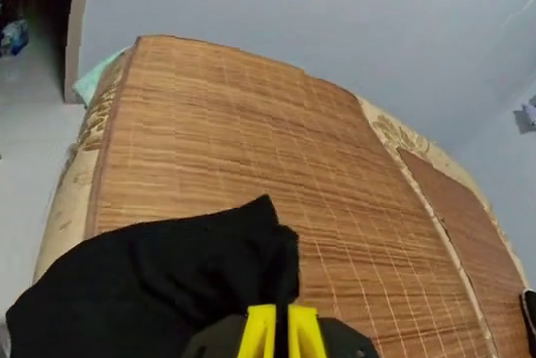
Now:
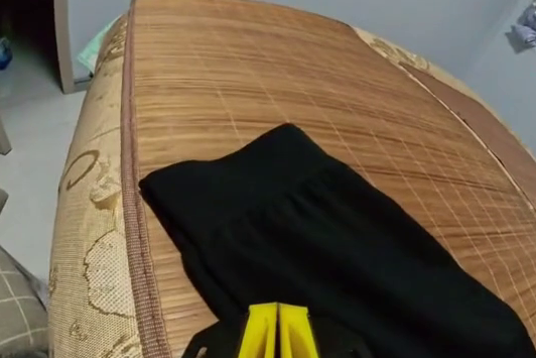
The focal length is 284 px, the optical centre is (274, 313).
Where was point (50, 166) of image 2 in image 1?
[33, 189]
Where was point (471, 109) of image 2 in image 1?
[457, 201]
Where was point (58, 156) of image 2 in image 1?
[43, 179]
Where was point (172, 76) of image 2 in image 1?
[138, 204]
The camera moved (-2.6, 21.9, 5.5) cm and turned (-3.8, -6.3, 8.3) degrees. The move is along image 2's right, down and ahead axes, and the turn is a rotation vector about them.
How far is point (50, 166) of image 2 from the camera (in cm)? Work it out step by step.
Match in image 1: (33, 189)
Lens distortion: too large to triangulate
Depth: about 101.4 cm
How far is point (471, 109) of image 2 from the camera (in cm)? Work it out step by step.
Match in image 1: (457, 201)
Lens distortion: too large to triangulate
Depth: about 90.1 cm
